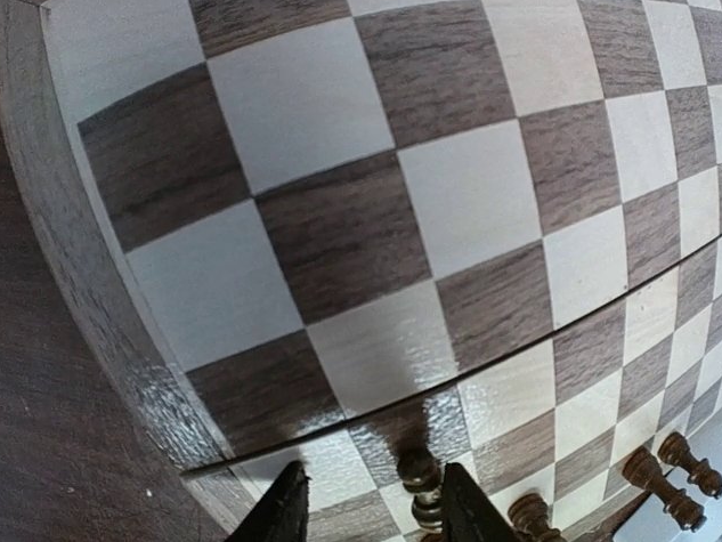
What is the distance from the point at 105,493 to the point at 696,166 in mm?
253

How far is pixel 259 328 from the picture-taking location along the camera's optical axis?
0.081 metres

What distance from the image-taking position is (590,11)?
7.4 cm

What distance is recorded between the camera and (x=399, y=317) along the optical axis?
0.087 meters

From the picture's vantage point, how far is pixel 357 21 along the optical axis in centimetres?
6.7

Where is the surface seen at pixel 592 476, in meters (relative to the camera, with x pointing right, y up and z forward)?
(0.099, -0.087, 0.127)

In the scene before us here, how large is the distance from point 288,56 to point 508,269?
6.9 cm

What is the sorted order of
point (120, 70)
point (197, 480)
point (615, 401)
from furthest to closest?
point (615, 401)
point (197, 480)
point (120, 70)

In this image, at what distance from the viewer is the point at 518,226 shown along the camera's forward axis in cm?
8.6

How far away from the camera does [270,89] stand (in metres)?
0.069

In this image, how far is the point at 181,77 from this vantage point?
0.064 meters

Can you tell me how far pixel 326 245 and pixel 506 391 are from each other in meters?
0.066

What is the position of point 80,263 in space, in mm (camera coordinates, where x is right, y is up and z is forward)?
(-62, 2, 69)

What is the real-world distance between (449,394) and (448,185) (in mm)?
53

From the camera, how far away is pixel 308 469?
0.094 metres

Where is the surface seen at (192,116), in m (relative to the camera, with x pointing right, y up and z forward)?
(-0.033, 0.030, 0.067)

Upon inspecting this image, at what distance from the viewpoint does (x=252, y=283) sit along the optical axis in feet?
0.257

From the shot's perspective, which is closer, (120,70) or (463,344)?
(120,70)

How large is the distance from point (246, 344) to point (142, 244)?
0.031 m

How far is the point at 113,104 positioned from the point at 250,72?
29 millimetres

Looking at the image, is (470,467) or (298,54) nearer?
(298,54)

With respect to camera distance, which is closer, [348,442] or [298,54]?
[298,54]

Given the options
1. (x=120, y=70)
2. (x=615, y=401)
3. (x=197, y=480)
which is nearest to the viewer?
(x=120, y=70)
